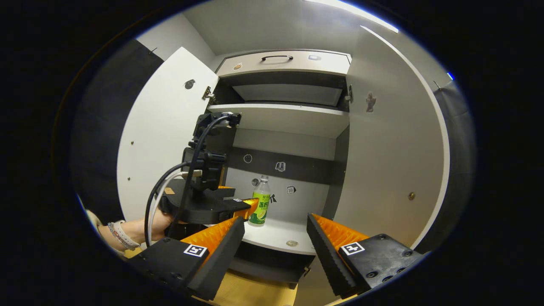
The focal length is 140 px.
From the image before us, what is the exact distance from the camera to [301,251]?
0.287 meters

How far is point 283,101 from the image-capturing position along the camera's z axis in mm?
624

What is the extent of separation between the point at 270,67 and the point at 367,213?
1.700 ft

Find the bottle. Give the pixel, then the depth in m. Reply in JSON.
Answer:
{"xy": [262, 204], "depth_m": 0.423}

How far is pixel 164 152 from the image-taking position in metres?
0.292

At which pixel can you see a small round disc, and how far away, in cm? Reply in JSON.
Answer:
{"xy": [291, 243], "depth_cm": 32.8}

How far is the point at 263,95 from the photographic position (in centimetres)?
59.1

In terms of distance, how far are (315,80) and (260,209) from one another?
1.774ft

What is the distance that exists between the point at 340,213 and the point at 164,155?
1.568ft

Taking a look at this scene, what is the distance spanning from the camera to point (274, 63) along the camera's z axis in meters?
0.377

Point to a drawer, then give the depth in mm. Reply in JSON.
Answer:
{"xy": [276, 62], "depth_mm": 377}

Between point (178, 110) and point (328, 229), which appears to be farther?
point (178, 110)

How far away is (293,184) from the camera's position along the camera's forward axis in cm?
53.9

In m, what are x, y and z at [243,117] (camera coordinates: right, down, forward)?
(-0.110, -0.166, 0.490)

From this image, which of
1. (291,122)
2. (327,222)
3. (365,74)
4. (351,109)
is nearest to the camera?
(327,222)

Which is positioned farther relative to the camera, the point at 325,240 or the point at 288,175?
the point at 288,175

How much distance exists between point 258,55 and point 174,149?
0.504m

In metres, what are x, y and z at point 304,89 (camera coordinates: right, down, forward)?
(0.126, -0.305, 0.472)

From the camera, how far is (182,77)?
26.9 cm

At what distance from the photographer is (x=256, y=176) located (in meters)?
0.581
